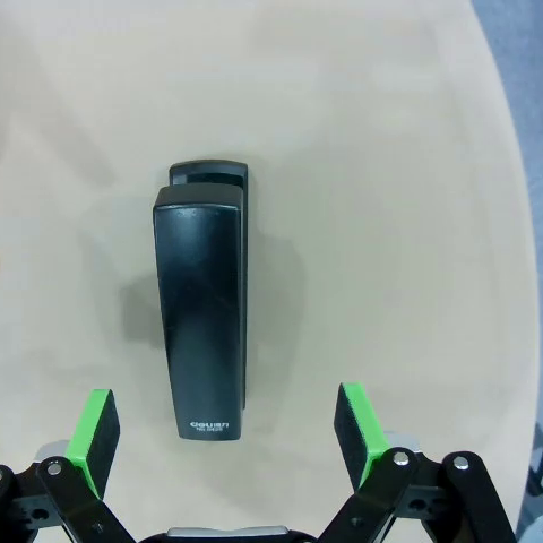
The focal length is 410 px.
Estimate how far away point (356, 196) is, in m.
0.171
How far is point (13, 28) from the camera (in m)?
0.149
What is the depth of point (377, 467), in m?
0.090
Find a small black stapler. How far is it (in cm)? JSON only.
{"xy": [203, 311], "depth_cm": 13.7}
